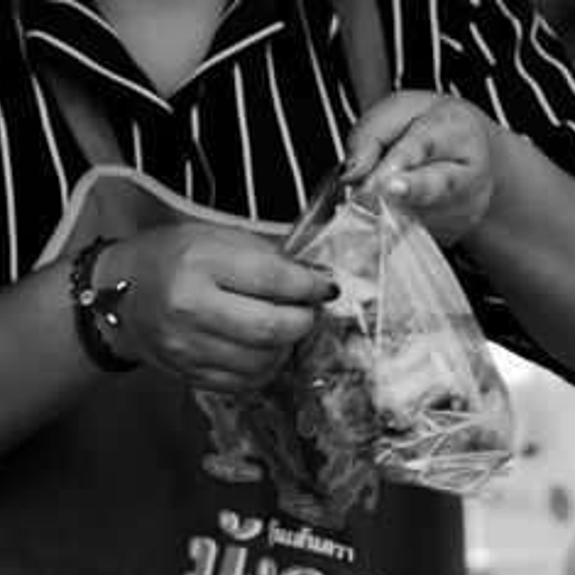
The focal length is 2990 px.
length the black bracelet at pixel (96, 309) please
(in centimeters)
7.2 centimeters.
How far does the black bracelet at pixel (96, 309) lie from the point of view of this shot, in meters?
1.678 meters.
